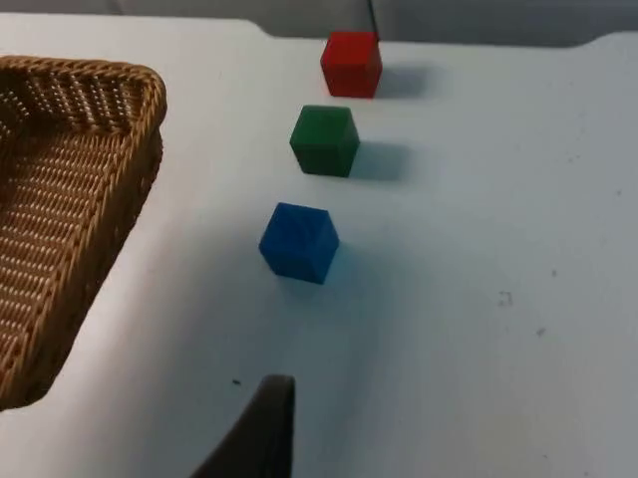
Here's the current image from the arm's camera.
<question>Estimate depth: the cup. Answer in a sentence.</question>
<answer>No cup in view, so I can't say.</answer>
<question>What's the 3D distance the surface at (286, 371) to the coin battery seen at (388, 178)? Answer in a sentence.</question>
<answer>This photo doesn't show any coin battery.</answer>
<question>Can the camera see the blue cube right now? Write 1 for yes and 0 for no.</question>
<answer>1</answer>
